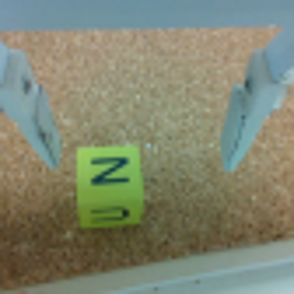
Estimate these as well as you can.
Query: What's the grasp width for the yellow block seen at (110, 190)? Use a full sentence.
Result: Width-wise, the yellow block seen at (110, 190) comes in at 3.3 cm.
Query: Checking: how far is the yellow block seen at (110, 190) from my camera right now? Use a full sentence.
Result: The distance from the camera to the yellow block seen at (110, 190) is 19.6 cm.
